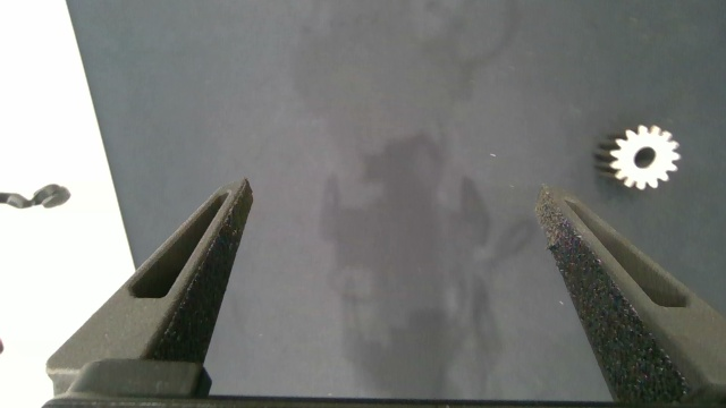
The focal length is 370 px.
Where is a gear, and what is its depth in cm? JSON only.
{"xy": [636, 158], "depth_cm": 25.9}
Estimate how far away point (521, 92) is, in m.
0.274
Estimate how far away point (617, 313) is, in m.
0.082
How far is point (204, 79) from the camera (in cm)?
29.5
